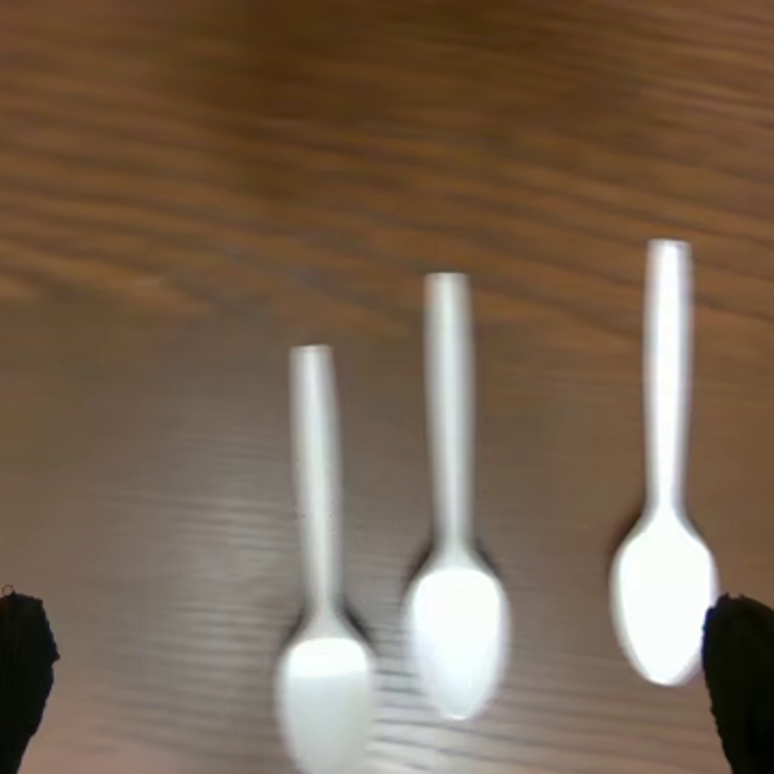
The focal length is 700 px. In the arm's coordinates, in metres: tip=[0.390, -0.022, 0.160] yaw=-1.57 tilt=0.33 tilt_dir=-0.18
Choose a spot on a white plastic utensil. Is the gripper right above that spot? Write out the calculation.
White plastic utensil: at (325, 701)
Spot straight below the gripper: (338, 420)
Error right in the picture ≈ -0.004 m
Error up in the picture ≈ -0.109 m
Picture right, in the arm's axes = (cos(yaw), sin(yaw)) = (cos(-1.57), sin(-1.57)) = (0.001, -1.000)
Picture up, in the arm's axes = (-sin(yaw), cos(yaw)) = (1.000, 0.001)
Move = error right × picture right + error up × picture up = -0.004 × (0.001, -1.000) + (-0.109) × (1.000, 0.001) = (-0.109, 0.004) m
Goal = tip + move = (0.390, -0.022) + (-0.109, 0.004) = (0.281, -0.018) m
Distance to move = √((-0.109)² + 0.004²) = 0.109 m
Lined up (within 0.02 m)? 0.109 ≥ 0.02, so no
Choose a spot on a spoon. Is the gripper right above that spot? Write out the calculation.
Spoon: at (663, 581)
Spot straight below the gripper: (338, 420)
Error right in the picture ≈ 0.127 m
Error up in the picture ≈ -0.062 m
Picture right, in the arm's axes = (cos(yaw), sin(yaw)) = (cos(-1.57), sin(-1.57)) = (0.001, -1.000)
Picture up, in the arm's axes = (-sin(yaw), cos(yaw)) = (1.000, 0.001)
Move = error right × picture right + error up × picture up = 0.127 × (0.001, -1.000) + (-0.062) × (1.000, 0.001) = (-0.062, -0.127) m
Goal = tip + move = (0.390, -0.022) + (-0.062, -0.127) = (0.328, -0.149) m
Distance to move = √((-0.062)² + (-0.127)²) = 0.141 m
Lined up (within 0.02 m)? 0.141 ≥ 0.02, so no
